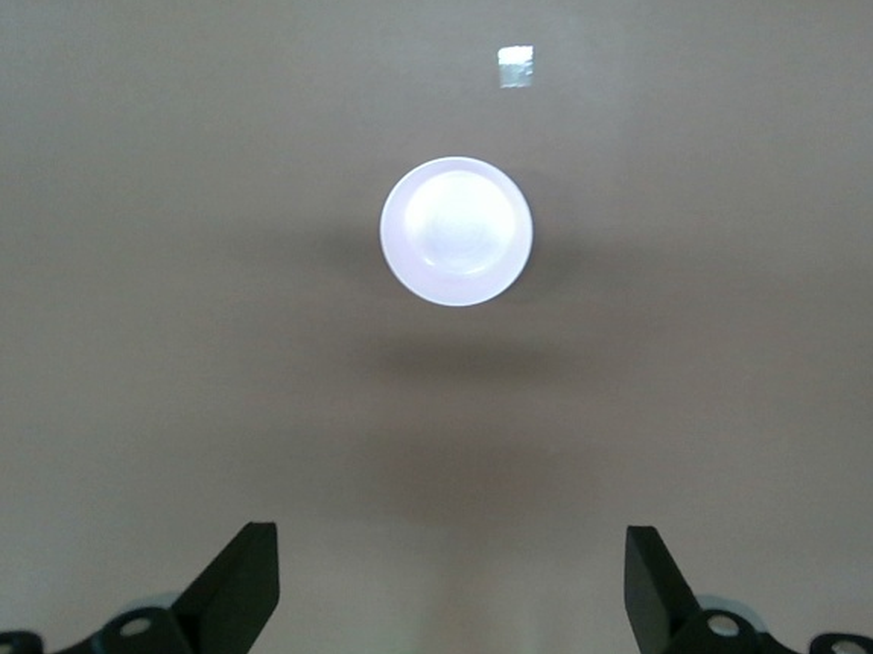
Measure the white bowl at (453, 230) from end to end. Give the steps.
Actual size ≈ 12.9 cm
Edges: (380, 231), (531, 231)
Size in the image = 531 - 380 = 151 px
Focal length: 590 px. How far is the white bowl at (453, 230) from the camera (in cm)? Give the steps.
Depth = focal length × actual size / size in the image = 590 × 12.9 / 151 = 50.4 cm
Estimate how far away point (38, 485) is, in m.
0.591
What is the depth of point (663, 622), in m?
0.115
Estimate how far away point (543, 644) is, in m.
0.653
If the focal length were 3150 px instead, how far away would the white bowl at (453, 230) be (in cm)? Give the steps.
Depth = focal length × actual size / size in the image = 3150 × 12.9 / 151 = 269.1 cm
